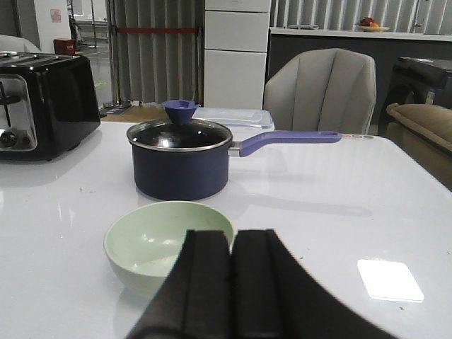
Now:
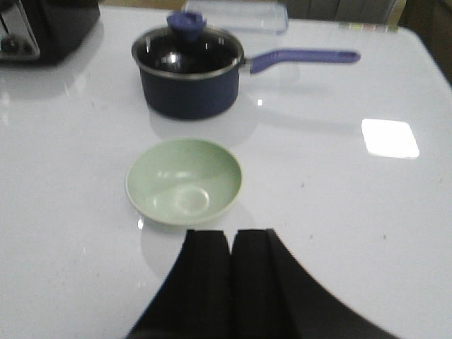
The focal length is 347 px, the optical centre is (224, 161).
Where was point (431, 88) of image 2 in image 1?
[415, 175]
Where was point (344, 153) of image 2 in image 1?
[342, 226]
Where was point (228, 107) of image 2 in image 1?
[218, 191]
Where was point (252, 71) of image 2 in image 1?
[241, 154]
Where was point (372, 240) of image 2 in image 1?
[389, 306]
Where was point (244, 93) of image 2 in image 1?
[233, 181]
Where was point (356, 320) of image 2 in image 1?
on the gripper
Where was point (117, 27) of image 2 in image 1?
[113, 135]
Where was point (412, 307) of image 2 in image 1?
out of view
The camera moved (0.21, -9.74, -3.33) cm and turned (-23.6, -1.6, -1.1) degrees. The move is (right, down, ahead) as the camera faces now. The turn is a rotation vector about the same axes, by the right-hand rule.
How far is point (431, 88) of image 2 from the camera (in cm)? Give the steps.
Match in image 1: (415, 175)
Lens distortion: small
Corrected for the turn = (415, 175) rotated by (23.6, 1.6, 1.1) degrees = (443, 29)
Shift in y = 29 - 88 = -59 px
Pixels from centre = 29 - 161 = -132 px
Depth = (focal length * move down - pixels from centre * move ahead) / shift = (347 * (-9.74) - (-132) * (-3.33)) / (-59) = (-3379.78 - 439.56) / (-59) = -3819.34 / (-59) = 64.7 cm
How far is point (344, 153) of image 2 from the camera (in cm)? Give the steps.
Match in image 1: (342, 226)
Lens distortion: small
Corrected for the turn = (342, 226) rotated by (23.6, 1.6, 1.1) degrees = (354, 83)
Shift in y = 83 - 153 = -70 px
Pixels from centre = 83 - 161 = -78 px
Depth = (focal length * move down - pixels from centre * move ahead) / shift = (347 * (-9.74) - (-78) * (-3.33)) / (-70) = (-3379.78 - 259.74) / (-70) = -3639.52 / (-70) = 52.0 cm
